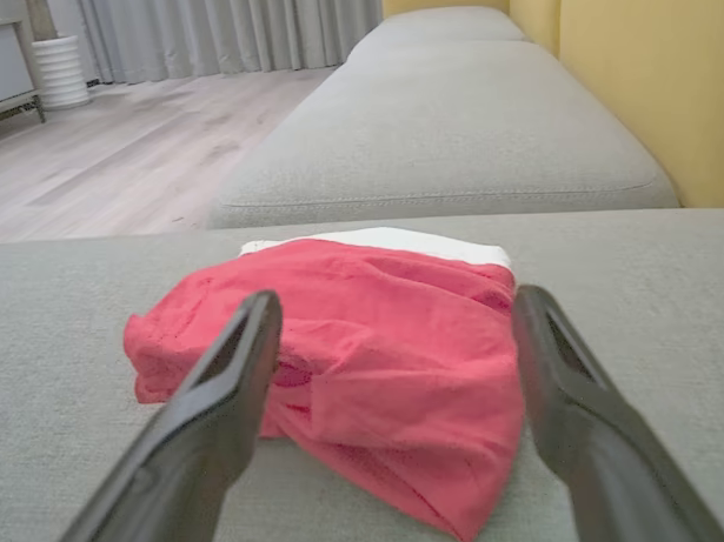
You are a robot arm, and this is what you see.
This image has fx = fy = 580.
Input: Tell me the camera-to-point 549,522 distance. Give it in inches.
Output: roughly 8.4 inches
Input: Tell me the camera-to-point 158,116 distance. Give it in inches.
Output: roughly 109.0 inches
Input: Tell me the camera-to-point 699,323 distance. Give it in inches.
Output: roughly 12.1 inches
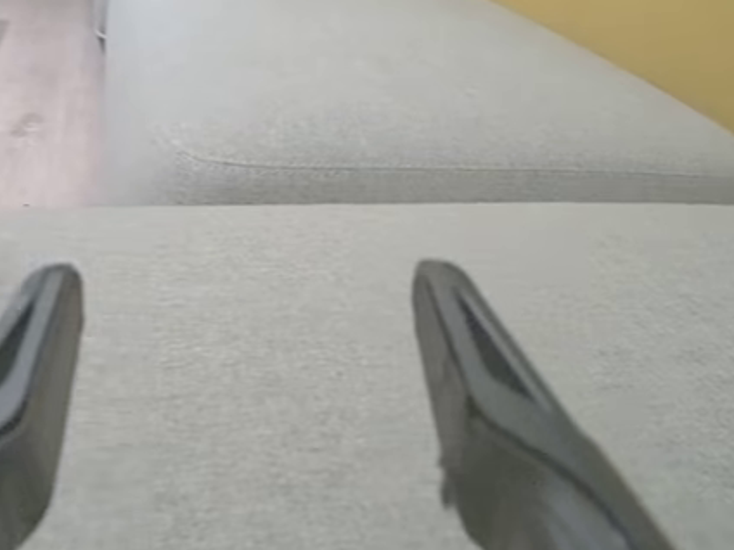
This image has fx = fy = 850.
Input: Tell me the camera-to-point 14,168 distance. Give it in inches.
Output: roughly 52.2 inches
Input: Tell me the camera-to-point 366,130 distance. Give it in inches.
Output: roughly 26.3 inches
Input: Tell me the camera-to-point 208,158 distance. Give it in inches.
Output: roughly 24.5 inches
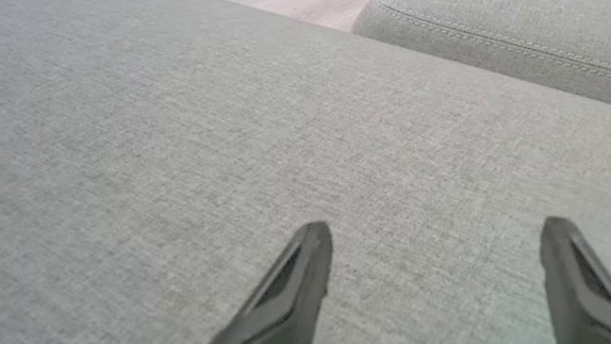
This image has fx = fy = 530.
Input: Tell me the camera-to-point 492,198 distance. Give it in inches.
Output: roughly 6.1 inches
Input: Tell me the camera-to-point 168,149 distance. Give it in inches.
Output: roughly 7.1 inches
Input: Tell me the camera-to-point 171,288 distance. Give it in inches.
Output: roughly 5.2 inches
